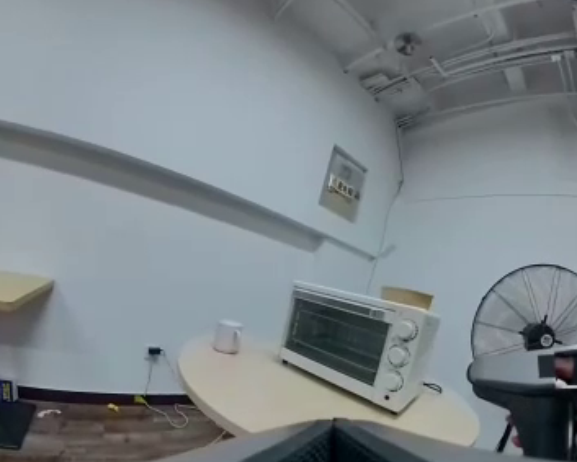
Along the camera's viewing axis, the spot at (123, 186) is 137 cm out.
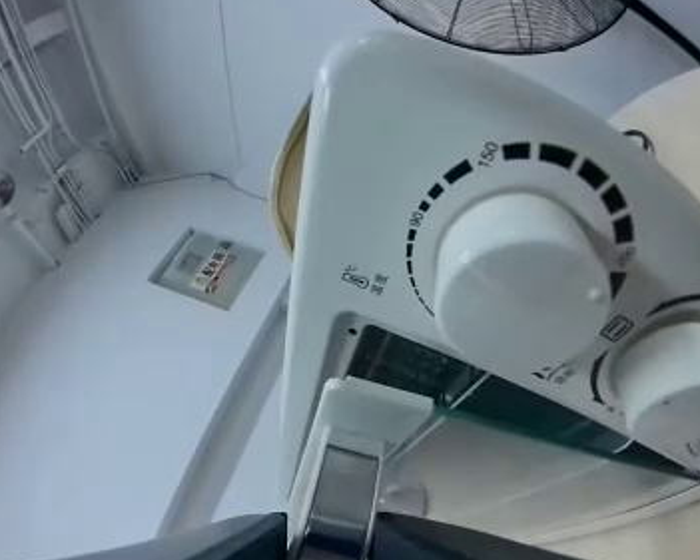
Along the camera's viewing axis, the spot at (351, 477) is 9 cm out.
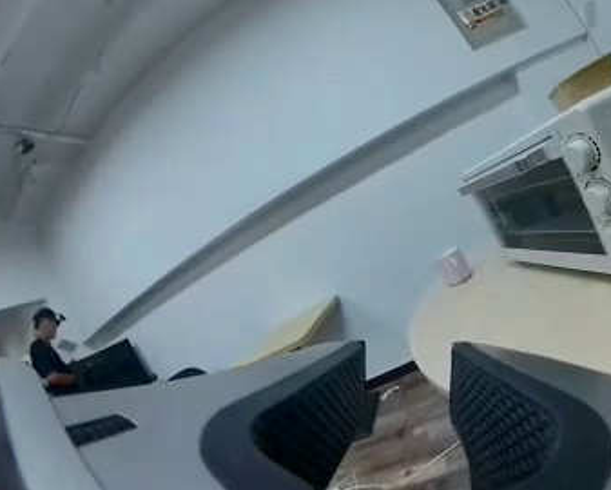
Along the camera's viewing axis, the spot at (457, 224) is 145 cm out.
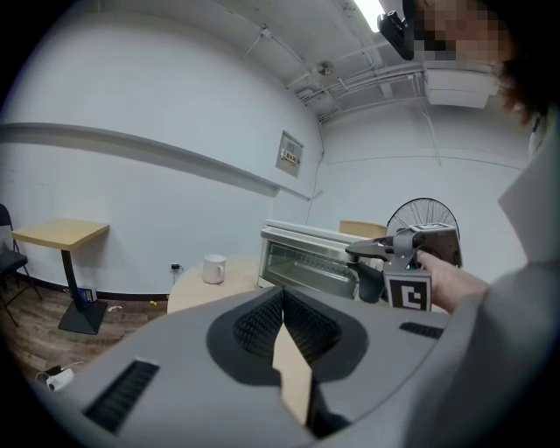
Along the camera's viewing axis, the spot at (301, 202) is 201 cm out.
